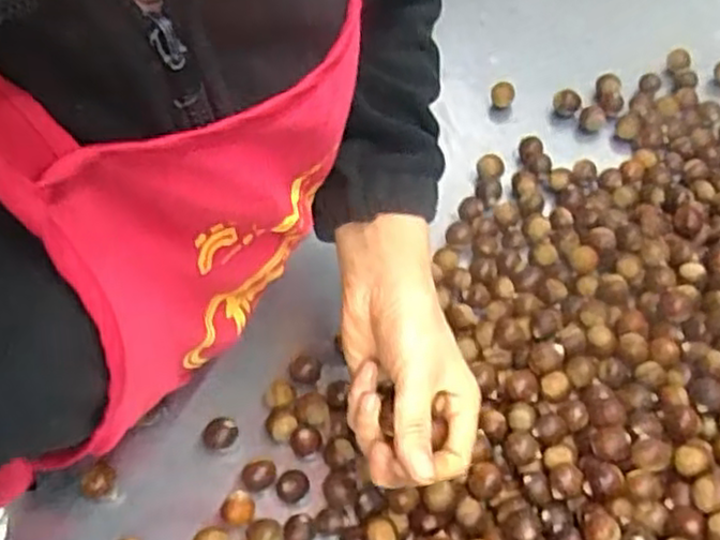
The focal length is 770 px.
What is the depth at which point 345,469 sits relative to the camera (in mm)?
527

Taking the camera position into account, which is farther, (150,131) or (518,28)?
(518,28)

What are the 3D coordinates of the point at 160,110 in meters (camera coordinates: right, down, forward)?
(-0.065, -0.052, 0.255)

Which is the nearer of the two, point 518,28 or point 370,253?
point 370,253

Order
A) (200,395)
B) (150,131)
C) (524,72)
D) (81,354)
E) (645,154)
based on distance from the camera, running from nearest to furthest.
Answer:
(150,131) < (81,354) < (200,395) < (645,154) < (524,72)

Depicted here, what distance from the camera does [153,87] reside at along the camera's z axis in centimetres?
24.9

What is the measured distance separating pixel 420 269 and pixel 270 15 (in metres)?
0.224

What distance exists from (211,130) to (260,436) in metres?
0.343

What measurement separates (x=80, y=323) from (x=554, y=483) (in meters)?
0.332

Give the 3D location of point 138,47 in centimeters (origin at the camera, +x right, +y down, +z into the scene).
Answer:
(-6.6, -6.6, 23.5)

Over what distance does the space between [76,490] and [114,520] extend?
0.114ft

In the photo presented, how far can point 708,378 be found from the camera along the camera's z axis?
51.0 centimetres

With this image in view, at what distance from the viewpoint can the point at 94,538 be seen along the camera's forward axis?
1.728ft

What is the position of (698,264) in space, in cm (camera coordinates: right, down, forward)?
(25.9, -0.5, 57.9)

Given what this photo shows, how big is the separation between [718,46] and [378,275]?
0.499 metres

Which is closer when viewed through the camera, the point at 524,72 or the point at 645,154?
the point at 645,154

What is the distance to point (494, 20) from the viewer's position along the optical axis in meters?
0.785

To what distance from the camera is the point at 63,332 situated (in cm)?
27.1

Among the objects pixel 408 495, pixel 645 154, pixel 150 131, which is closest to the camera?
pixel 150 131

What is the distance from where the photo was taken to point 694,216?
602 millimetres

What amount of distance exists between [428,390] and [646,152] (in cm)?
35.3

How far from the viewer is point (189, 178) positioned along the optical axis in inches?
11.24

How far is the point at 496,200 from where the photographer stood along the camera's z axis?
2.120 ft
